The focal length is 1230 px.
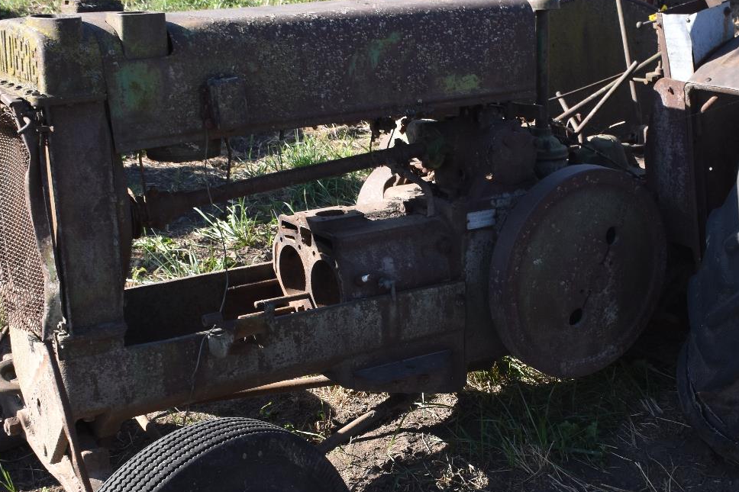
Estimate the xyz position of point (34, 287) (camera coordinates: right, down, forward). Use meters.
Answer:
(-0.81, 0.10, 3.10)

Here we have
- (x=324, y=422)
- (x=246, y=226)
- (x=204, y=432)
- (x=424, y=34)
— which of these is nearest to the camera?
(x=204, y=432)

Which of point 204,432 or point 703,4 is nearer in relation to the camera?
point 204,432

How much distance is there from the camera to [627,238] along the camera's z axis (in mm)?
3565

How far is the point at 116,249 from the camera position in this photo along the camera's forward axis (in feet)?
10.0

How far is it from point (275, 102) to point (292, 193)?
261cm

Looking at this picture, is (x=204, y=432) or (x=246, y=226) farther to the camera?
(x=246, y=226)

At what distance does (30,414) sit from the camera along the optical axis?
336 cm

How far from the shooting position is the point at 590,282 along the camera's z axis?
11.6 feet

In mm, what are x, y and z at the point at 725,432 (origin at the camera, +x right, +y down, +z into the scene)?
(997, 524, 3356)

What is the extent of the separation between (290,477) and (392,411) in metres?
0.85

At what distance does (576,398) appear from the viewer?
396 cm

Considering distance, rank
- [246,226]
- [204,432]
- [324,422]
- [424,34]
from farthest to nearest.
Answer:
[246,226] > [324,422] > [424,34] > [204,432]

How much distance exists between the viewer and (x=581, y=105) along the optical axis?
12.9 feet

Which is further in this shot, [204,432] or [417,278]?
[417,278]

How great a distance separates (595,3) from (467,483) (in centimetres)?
168

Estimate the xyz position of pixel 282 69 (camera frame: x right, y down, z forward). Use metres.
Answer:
(-0.22, -0.45, 3.19)

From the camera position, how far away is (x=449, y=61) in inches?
135

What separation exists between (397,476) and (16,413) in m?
1.10

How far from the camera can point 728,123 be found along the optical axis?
3643 millimetres

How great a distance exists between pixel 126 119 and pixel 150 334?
834 millimetres

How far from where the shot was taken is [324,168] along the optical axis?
3415mm

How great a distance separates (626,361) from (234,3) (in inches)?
253
